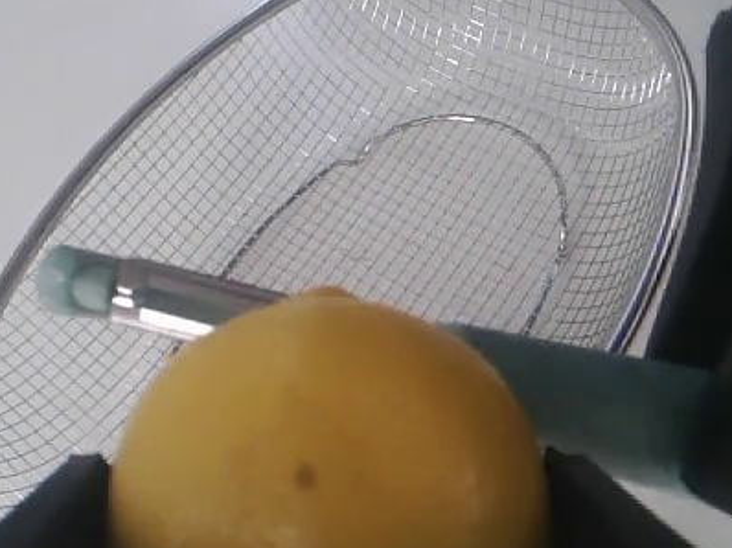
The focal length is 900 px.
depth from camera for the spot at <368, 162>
The depth of the spot at <368, 162> is 0.397 meters.
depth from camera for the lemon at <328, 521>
The depth of the lemon at <328, 521> is 0.090 meters.
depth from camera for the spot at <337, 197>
The depth of the spot at <337, 197> is 0.392 meters.
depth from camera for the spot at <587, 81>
The depth of the spot at <587, 81> is 0.343 meters.
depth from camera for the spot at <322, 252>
The depth of the spot at <322, 252> is 0.379 meters.
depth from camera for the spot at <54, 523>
The depth of the spot at <54, 523> is 0.094 meters.
